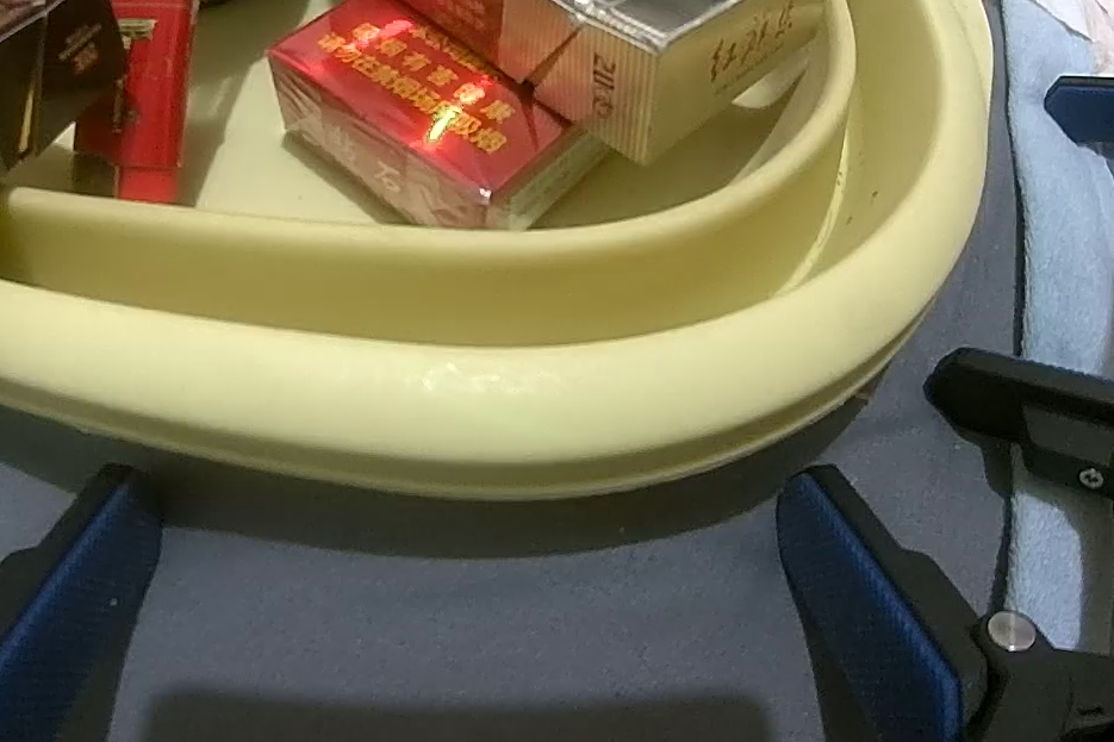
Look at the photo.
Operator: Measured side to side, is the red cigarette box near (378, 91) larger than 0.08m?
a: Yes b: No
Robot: b
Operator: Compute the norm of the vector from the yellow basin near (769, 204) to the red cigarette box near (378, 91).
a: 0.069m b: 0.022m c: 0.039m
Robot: a
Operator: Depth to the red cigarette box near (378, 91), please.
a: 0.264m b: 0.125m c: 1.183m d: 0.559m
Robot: b
